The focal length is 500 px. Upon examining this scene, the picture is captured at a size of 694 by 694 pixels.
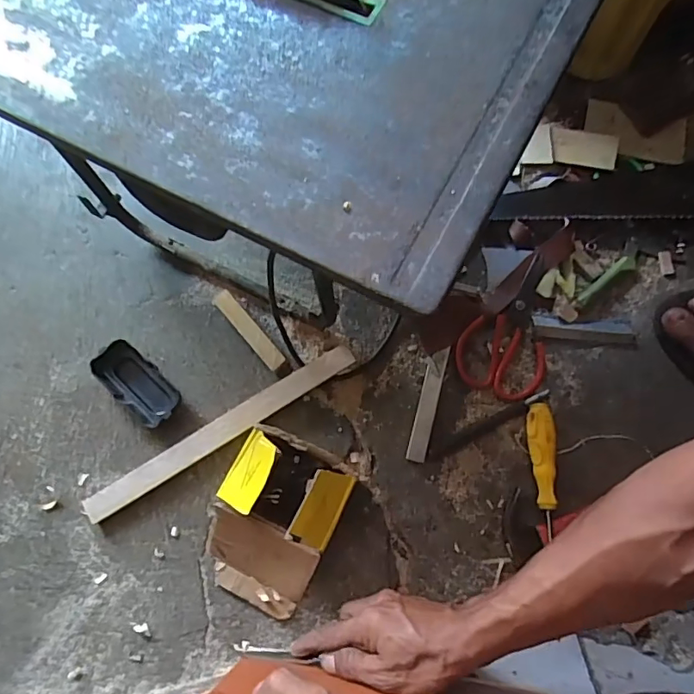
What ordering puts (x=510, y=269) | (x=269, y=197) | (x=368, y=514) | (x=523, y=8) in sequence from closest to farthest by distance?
(x=269, y=197), (x=523, y=8), (x=368, y=514), (x=510, y=269)

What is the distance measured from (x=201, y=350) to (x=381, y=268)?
31.2 cm

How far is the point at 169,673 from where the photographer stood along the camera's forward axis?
0.499 meters

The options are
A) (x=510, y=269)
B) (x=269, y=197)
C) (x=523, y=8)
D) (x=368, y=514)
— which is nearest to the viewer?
(x=269, y=197)

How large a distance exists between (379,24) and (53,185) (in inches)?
18.92

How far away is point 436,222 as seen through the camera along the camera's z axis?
13.82 inches

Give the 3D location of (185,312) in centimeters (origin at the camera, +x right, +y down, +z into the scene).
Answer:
(-19.3, -4.1, 59.7)

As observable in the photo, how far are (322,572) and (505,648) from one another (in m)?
0.198

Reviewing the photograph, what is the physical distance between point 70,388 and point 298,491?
11.45 inches

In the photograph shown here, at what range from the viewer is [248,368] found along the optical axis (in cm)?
57.2

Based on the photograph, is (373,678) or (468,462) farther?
(468,462)

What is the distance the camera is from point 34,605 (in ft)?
1.709

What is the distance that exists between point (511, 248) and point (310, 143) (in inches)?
12.40

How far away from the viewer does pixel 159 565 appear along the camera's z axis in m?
0.524

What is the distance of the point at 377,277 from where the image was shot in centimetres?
33.9

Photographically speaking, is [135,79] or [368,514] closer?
[135,79]

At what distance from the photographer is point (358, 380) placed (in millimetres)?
565

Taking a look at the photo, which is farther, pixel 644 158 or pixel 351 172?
pixel 644 158

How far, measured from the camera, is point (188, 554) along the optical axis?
0.528 meters

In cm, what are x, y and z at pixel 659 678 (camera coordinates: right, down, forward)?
(29.2, 31.0, 46.9)

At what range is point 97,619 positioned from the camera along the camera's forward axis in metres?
0.514

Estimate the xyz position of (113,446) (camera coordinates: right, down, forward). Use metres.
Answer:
(-0.261, 0.111, 0.558)

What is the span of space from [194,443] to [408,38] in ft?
1.417
